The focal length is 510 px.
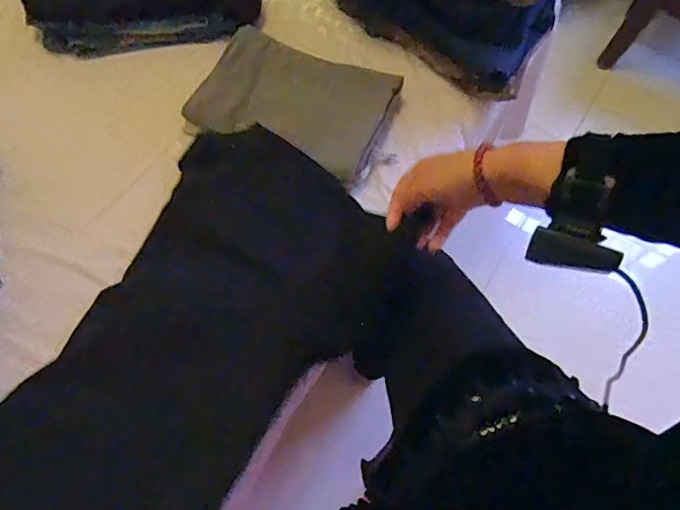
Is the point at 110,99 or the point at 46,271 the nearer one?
the point at 46,271

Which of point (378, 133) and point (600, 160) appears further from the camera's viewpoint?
point (378, 133)

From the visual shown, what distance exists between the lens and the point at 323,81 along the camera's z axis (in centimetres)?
69.5

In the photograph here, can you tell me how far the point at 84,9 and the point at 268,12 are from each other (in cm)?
26.7

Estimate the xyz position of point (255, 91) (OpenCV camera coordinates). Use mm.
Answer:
(-110, -213, 669)

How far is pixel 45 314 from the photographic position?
0.59 m

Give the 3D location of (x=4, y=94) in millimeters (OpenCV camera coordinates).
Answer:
(-495, -236, 756)

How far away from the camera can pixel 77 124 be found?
71.2cm

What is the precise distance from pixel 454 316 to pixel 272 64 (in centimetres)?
41.0

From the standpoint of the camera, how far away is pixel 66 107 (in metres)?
0.73

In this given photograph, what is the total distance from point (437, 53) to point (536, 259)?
1.429 feet

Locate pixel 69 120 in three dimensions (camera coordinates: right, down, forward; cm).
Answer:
(-37.8, -18.9, 71.7)

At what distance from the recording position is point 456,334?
0.54 metres

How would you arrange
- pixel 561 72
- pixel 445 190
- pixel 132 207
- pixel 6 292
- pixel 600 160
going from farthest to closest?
pixel 561 72 > pixel 132 207 > pixel 6 292 > pixel 445 190 > pixel 600 160

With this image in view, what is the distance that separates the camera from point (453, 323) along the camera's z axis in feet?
1.81

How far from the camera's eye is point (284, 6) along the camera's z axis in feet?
2.70

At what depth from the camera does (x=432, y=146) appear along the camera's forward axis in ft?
2.33

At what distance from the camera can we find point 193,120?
688 millimetres

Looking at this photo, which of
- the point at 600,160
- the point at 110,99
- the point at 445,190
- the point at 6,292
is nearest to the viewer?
the point at 600,160

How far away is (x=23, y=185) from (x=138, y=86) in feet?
0.68

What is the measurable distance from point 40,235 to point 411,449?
1.659 feet

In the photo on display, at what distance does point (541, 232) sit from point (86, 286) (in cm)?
50.5

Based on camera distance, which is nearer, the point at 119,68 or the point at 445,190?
the point at 445,190
